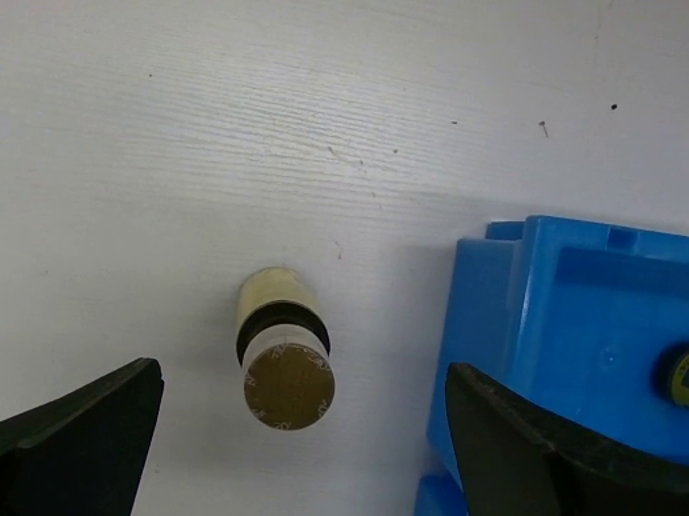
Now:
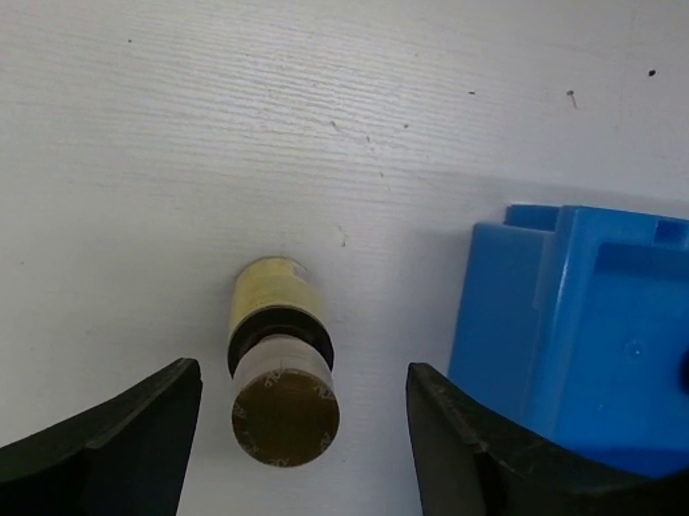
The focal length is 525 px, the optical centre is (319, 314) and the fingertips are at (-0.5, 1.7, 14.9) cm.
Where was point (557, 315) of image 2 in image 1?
[524, 319]
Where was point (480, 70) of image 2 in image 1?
[461, 102]
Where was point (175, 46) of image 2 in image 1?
[190, 80]
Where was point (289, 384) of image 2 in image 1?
[292, 357]
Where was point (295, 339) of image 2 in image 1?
[296, 325]
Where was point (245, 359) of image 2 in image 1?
[253, 341]
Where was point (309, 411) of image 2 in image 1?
[309, 379]
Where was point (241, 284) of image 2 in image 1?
[246, 290]
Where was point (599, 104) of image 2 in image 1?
[568, 133]
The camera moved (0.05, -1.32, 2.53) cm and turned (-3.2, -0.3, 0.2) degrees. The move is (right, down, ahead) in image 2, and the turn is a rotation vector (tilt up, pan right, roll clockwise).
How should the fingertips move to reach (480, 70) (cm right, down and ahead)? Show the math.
Match in image 1: (461, 102)
Lens distortion: small
With the camera's turn undone = (461, 102) rotated by (3.2, 0.3, -0.2) degrees = (467, 66)
Shift in x = 467 - 480 = -13 px
Pixels from centre = 467 - 319 = 148 px
Depth = (focal length * move right - pixels from centre * move ahead) / shift = (525 * 0.05 - 148 * 2.53) / (-13) = (26.25 - 374.44) / (-13) = -348.19 / (-13) = 26.8 cm
Right of the camera ≈ 8.3 cm
Down from the camera ≈ -12.6 cm
From the fingertips = (right, down, depth) - fingertips = (8.3, -12.6, 26.8) - (-0.5, 1.7, 14.9) = (8.8, -14.3, 11.9) cm
Between the fingers? no
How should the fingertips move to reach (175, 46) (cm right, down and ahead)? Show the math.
Match in image 1: (190, 80)
Lens distortion: small
With the camera's turn undone = (190, 80) rotated by (3.2, 0.3, -0.2) degrees = (189, 45)
Shift in x = 189 - 175 = 14 px
Pixels from centre = 189 - 319 = -130 px
Depth = (focal length * move right - pixels from centre * move ahead) / shift = (525 * 0.05 - (-130) * 2.53) / 14 = (26.25 - (-328.9)) / 14 = 355.15 / 14 = 25.4 cm
Right of the camera = (x - centre x) * depth / focal length = (175 - 319) * 25.4 / 525 = -7.0 cm
Down from the camera = (y - centre y) * depth / focal length = (46 - 314) * 25.4 / 525 = -13.0 cm
From the fingertips = (right, down, depth) - fingertips = (-7.0, -13.0, 25.4) - (-0.5, 1.7, 14.9) = (-6.5, -14.7, 10.5) cm
Between the fingers? no
